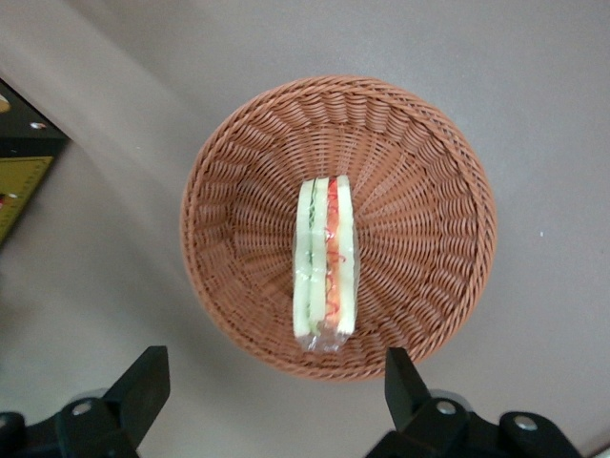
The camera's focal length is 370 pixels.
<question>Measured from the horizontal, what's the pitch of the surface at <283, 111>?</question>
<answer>60 deg</answer>
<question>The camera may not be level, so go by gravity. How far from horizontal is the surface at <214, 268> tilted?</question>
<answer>59 deg</answer>
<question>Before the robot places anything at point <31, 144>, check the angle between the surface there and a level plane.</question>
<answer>89 deg</answer>
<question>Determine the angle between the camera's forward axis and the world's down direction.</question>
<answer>15 deg</answer>
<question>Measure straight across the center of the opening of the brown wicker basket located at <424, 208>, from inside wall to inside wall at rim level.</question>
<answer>274 mm</answer>
